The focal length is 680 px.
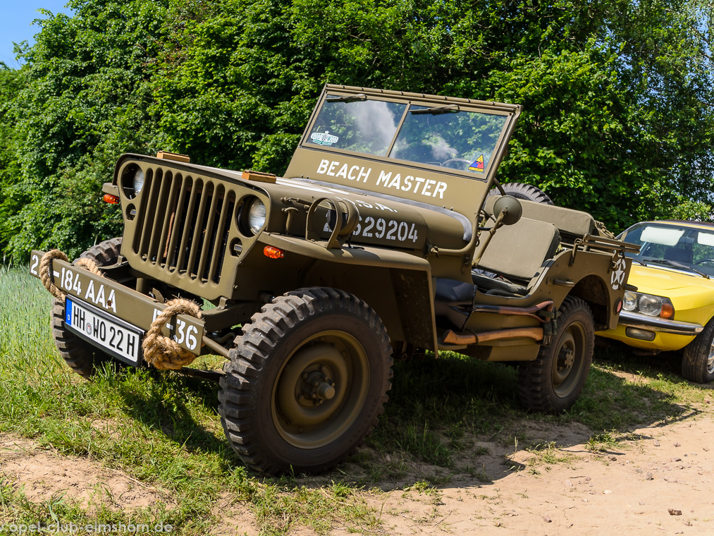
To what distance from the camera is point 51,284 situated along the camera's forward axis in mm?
4238

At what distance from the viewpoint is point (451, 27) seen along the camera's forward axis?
14.9m

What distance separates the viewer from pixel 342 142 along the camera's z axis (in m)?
5.28

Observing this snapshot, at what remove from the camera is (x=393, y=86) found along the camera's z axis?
48.1 feet

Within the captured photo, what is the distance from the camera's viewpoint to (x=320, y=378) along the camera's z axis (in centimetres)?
350

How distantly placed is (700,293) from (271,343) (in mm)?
5361

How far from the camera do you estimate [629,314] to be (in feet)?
22.3

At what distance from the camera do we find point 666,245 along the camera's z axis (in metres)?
8.09

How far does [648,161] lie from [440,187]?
11.9 metres

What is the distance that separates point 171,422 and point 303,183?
178 centimetres

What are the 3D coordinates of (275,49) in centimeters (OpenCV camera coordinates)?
(-213, -571, 1772)

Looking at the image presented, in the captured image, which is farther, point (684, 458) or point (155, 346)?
point (684, 458)

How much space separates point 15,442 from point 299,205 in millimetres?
1880

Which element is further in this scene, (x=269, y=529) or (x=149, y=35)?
(x=149, y=35)

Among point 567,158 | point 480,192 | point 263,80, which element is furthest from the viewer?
point 263,80

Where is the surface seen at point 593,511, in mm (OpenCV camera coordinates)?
(1275, 1314, 3620)

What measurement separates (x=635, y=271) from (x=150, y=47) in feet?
60.2

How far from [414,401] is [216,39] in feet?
51.5

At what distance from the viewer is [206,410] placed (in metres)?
4.26

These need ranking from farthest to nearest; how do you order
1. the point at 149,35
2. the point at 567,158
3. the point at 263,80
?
the point at 149,35, the point at 263,80, the point at 567,158

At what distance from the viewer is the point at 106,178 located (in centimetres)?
1999

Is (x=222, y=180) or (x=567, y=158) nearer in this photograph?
(x=222, y=180)

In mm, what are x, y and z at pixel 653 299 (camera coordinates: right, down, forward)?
(3013, 319, 6794)
